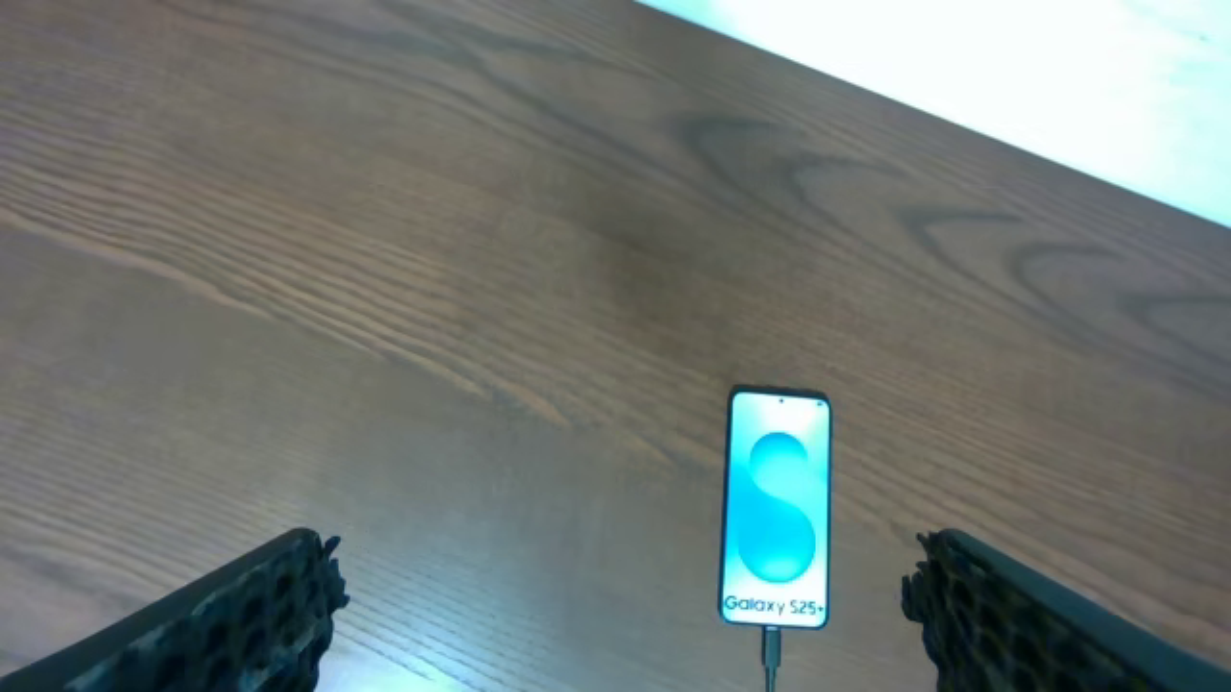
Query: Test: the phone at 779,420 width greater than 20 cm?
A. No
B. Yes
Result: A.
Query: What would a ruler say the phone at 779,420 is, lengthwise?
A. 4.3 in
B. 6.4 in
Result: B.
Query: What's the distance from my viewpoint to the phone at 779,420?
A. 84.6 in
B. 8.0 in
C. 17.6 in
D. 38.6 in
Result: C.
